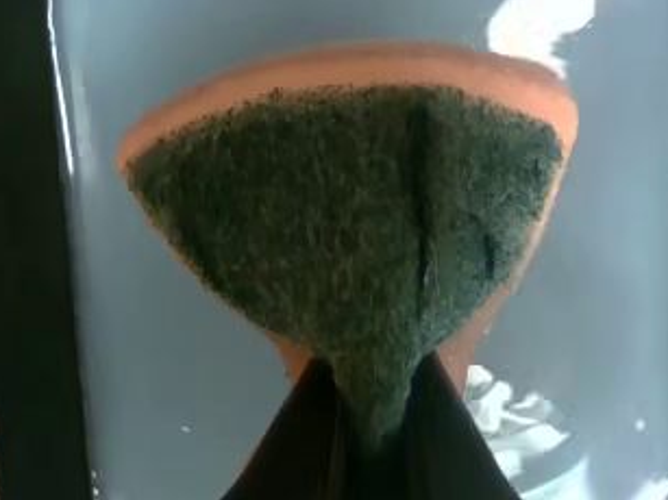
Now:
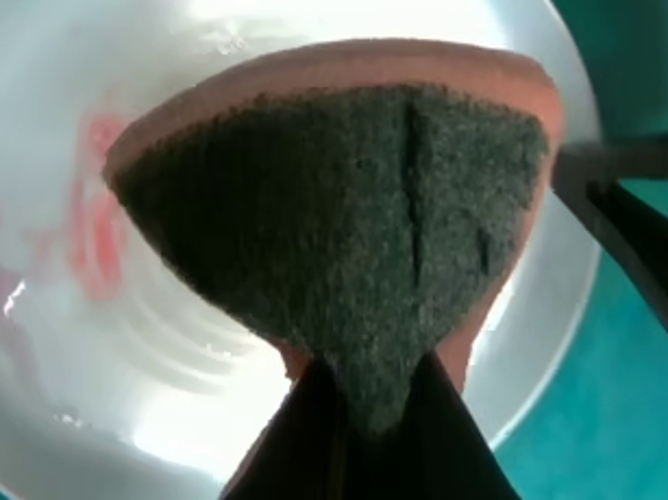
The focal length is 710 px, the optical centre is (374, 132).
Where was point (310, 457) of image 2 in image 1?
on the gripper
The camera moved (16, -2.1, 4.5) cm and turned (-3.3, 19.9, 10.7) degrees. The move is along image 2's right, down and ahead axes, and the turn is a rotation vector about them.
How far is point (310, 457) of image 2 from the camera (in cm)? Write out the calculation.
Match in image 1: it moves with the camera, so can't triangulate
Depth by eye ≈ 6.4 cm
